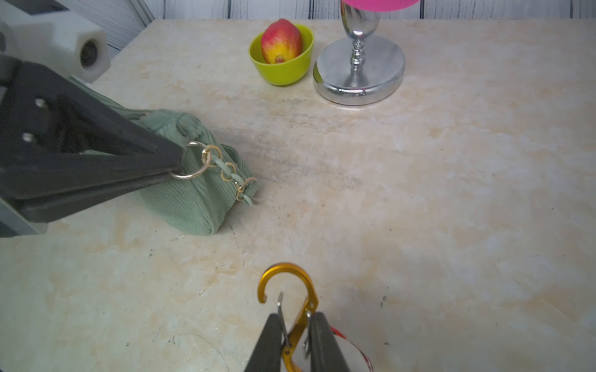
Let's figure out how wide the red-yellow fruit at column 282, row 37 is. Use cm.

6.4 cm

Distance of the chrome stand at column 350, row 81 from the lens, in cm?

31.5 cm

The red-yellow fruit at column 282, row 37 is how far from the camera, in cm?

32.2 cm

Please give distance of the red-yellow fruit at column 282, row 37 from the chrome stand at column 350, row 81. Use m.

0.124 m

